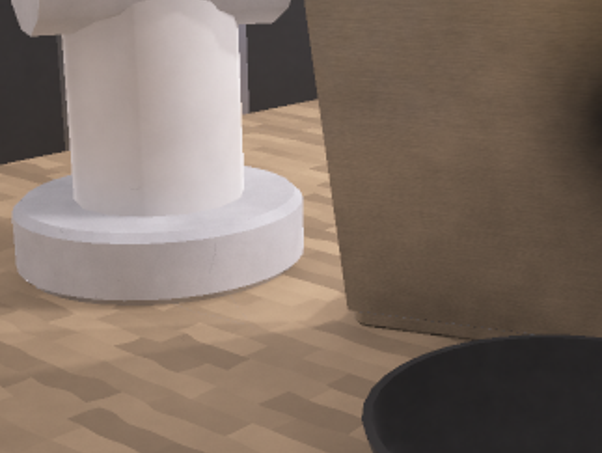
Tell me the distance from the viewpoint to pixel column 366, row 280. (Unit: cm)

52.7 centimeters

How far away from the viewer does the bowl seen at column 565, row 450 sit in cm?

40.7 centimeters

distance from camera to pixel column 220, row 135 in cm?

59.7 centimeters

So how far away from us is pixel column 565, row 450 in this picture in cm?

40.7 centimeters

